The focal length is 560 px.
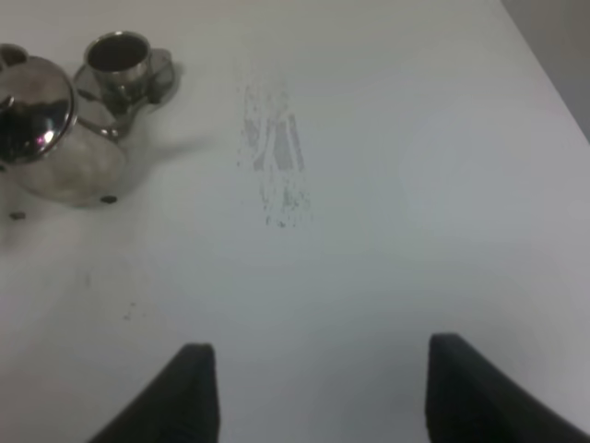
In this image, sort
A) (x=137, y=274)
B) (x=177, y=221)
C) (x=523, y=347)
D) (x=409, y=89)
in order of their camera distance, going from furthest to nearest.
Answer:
(x=409, y=89) → (x=177, y=221) → (x=137, y=274) → (x=523, y=347)

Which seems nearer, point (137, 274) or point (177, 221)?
point (137, 274)

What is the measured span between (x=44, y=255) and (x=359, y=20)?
0.374 meters

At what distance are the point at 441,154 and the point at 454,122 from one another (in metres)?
0.041

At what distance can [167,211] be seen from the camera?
0.437 m

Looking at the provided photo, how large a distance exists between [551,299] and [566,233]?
2.35 inches

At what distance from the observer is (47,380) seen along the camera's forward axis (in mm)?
359

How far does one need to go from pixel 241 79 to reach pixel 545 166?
0.276 metres

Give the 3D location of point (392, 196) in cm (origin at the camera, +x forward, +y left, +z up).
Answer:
(44.2, -7.5, 2.1)

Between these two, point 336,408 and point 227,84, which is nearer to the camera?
point 336,408

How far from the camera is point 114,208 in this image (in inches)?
17.34

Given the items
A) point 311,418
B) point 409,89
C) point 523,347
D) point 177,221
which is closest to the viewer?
point 311,418

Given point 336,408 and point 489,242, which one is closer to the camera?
point 336,408

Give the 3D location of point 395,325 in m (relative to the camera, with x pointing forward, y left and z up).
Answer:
(0.376, -0.066, -0.069)

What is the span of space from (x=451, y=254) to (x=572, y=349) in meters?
0.098

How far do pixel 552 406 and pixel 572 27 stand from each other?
34.5cm

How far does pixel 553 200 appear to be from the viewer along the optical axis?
43.6cm

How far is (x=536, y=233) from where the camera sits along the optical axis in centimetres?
41.8

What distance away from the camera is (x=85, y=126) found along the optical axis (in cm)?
38.5

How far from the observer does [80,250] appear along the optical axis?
0.418m

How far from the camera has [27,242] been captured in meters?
0.424

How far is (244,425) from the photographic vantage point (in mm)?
339

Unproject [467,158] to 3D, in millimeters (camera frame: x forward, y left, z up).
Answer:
(463, -140, 53)
